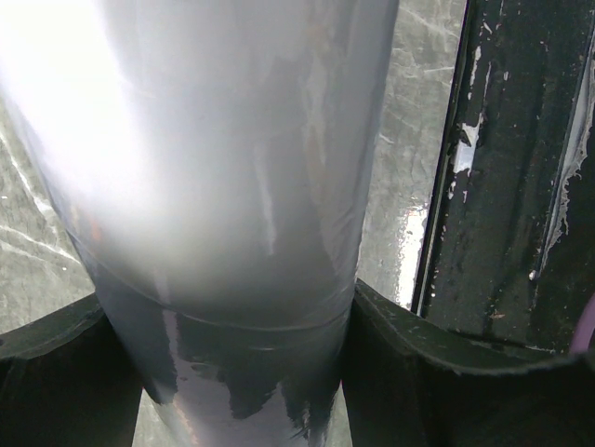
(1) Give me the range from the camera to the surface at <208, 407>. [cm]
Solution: 9.0
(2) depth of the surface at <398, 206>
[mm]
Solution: 265
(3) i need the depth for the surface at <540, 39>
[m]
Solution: 0.251
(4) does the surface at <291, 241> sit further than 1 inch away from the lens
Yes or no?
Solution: yes
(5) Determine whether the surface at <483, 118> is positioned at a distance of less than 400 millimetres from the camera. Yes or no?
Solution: yes
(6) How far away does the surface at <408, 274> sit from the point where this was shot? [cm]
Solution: 26.9
